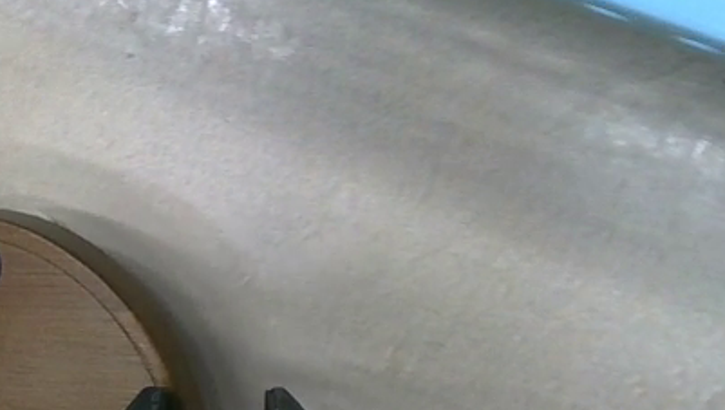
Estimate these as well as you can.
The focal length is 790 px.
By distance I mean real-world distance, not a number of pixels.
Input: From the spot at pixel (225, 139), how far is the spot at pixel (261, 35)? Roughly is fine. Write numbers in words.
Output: one inch
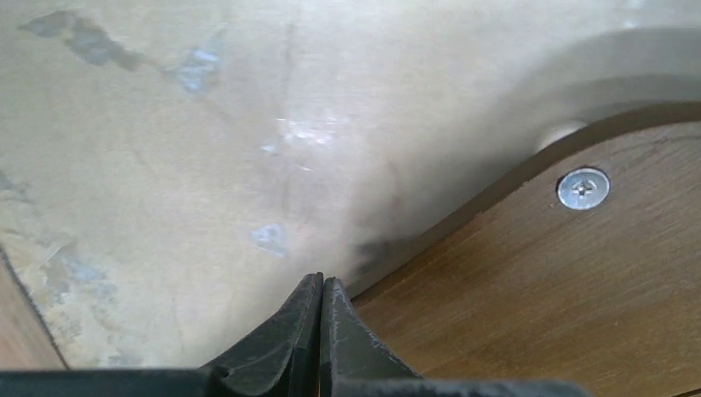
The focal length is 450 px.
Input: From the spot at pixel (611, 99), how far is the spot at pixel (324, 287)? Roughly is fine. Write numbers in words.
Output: four inches
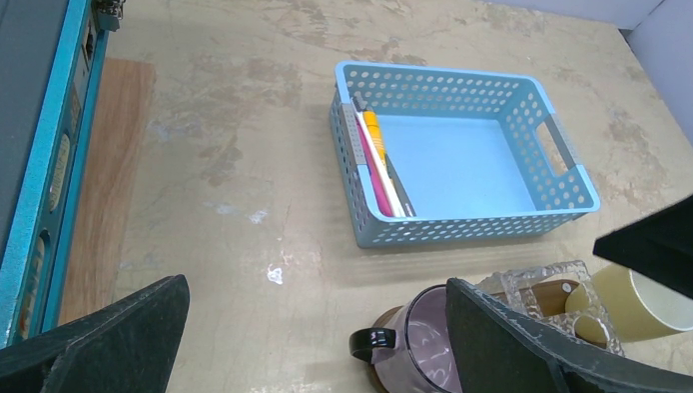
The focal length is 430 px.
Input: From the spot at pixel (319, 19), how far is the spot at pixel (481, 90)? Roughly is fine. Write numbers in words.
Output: eleven inches
